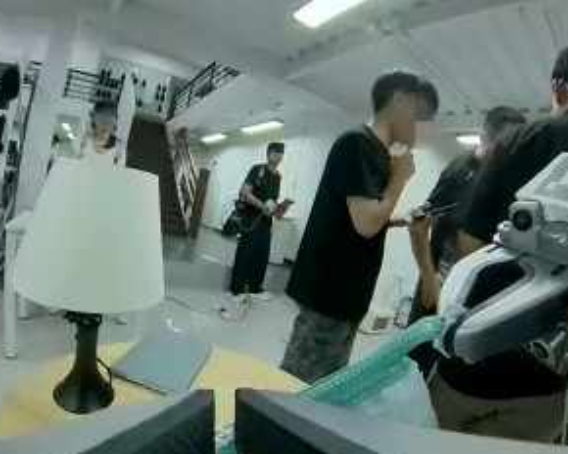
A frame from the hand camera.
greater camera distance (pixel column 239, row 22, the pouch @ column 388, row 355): Pixel column 239, row 22
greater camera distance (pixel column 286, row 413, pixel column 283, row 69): Pixel column 283, row 69
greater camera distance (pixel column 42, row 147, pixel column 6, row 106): Pixel column 42, row 147
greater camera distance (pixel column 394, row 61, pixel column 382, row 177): Pixel column 394, row 61
